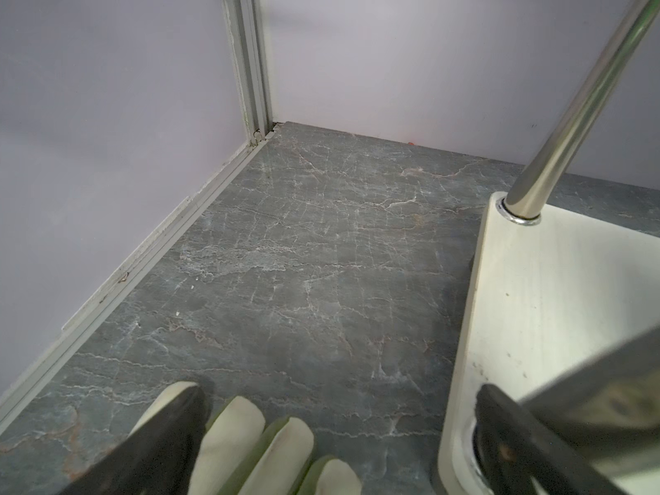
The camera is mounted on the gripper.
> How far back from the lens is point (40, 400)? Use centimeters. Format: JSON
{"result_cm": 17.7}
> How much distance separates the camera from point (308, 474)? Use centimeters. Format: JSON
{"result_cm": 14.2}
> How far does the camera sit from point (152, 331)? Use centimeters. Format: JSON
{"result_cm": 20.8}
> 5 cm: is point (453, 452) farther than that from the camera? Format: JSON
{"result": true}
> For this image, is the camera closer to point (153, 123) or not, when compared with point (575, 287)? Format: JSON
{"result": false}
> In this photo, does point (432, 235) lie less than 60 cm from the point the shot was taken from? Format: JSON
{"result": true}
